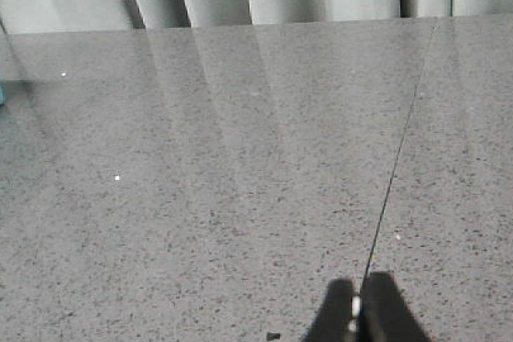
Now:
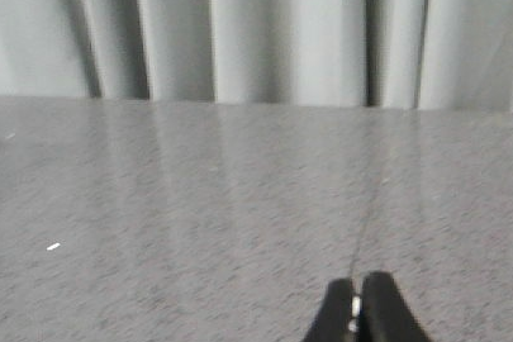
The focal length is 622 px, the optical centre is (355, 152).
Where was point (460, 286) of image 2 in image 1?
[495, 195]
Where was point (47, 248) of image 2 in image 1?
[113, 180]
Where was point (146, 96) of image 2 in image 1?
[185, 24]
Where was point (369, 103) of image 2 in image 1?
[403, 14]
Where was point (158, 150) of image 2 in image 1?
[202, 78]
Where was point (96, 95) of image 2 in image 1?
[139, 27]
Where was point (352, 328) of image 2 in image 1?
on the gripper
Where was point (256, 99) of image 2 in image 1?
[291, 19]
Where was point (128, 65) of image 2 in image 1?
out of view
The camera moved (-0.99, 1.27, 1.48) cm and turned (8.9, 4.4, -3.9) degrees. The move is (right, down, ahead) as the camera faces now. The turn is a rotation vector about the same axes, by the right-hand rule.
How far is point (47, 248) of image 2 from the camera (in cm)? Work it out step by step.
Same point in image 1: (113, 180)
Lens distortion: small
Corrected for the turn = (113, 180) rotated by (-8.9, -4.4, 3.9) degrees = (46, 262)
Parallax in y = 262 - 248 = 14 px
Pixels from centre = 262 - 152 = 110 px
Depth = (focal length · move down - pixels from centre · move ahead) / parallax = (622 · 1.27 - 110 · 1.48) / 14 = (789.94 - 162.8) / 14 = 627.14 / 14 = 44.8 cm
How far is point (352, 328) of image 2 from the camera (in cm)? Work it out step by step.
Same point in image 1: it moves with the camera, so can't triangulate
Depth by eye ≈ 9.2 cm
